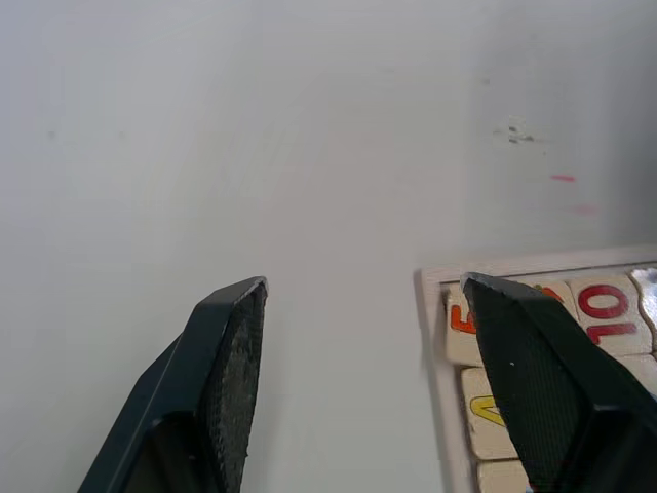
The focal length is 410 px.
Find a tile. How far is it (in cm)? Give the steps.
Position in the image: (608, 300)
Edges: (602, 277), (623, 355)
Size in the image = sqrt((623 - 602)**2 + (355 - 277)**2) = 81 px
Actual size ~ 3.3 cm
Distance = focal length * actual size / size in the image = 410 * 3.3 / 81 = 16.7 cm
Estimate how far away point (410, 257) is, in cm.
19.4
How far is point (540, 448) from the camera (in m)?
0.07
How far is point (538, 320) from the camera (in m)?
0.07
